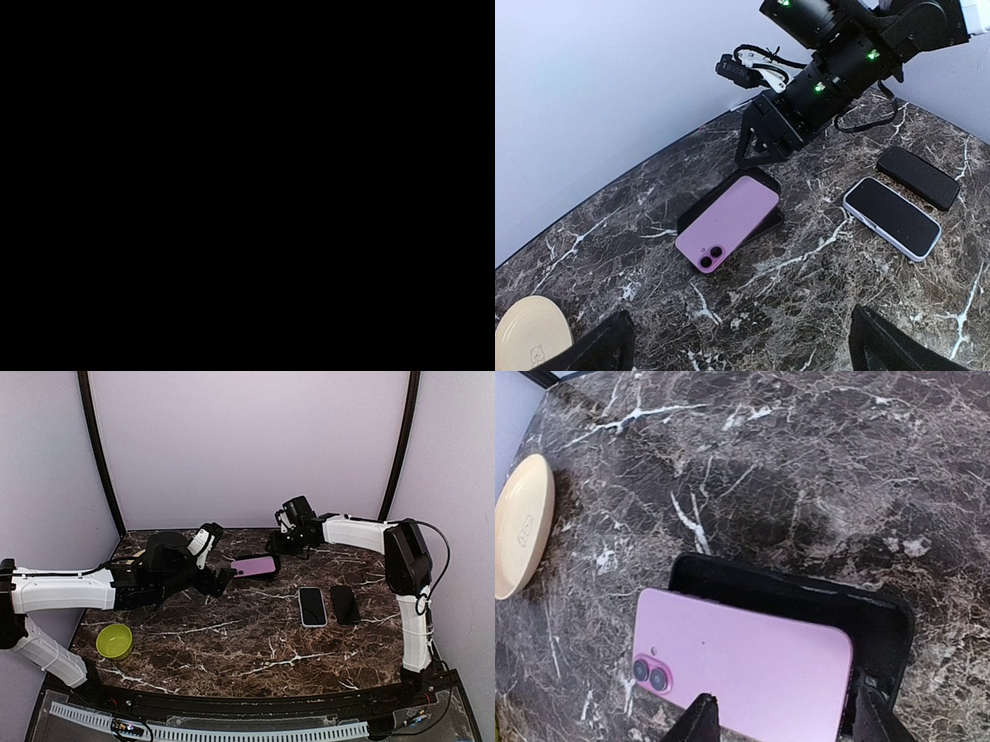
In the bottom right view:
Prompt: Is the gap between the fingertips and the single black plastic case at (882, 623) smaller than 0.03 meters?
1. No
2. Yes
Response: 1

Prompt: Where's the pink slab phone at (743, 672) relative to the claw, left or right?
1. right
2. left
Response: 2

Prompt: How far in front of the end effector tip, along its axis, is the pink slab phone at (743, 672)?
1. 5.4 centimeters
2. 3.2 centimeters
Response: 1

